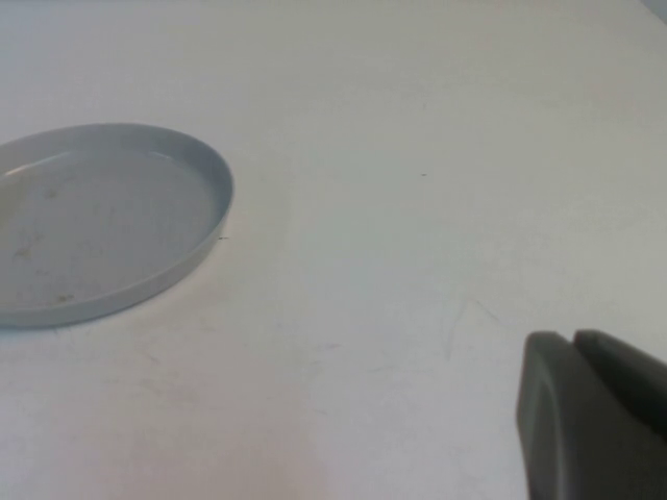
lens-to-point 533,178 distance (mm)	459
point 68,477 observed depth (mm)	274
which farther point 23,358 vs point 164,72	point 164,72
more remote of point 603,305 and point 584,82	point 584,82
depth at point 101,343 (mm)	334
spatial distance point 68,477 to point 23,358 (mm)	80
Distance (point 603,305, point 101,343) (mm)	275
